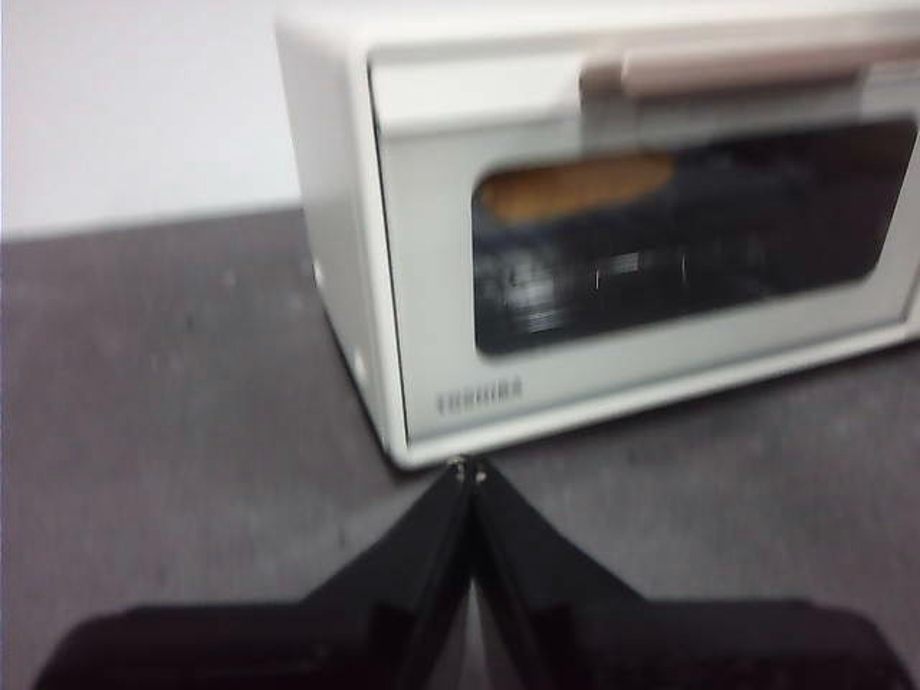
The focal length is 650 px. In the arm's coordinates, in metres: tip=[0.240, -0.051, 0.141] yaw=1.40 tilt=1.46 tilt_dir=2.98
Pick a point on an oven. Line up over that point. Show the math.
Oven: pixel (433, 331)
Going straight down, the gripper lands: below the picture
Offset right in the picture: about -0.018 m
Offset up in the picture: about 0.139 m
Picture right, in the arm's axes = (cos(yaw), sin(yaw)) = (cos(1.40), sin(1.40)) = (0.170, 0.985)
Picture up, in the arm's axes = (-sin(yaw), cos(yaw)) = (-0.985, 0.170)
Move = offset right * picture right + offset up * picture up = -0.018 * (0.170, 0.985) + 0.139 * (-0.985, 0.170) = (-0.140, 0.006) m
Goal = tip + move = (0.240, -0.051) + (-0.140, 0.006) = (0.100, -0.045) m
Distance to move = sqrt((-0.140)^2 + 0.006^2) = 0.140 m
Lined up before the move (within 0.02 m)? 0.140 >= 0.02, so no
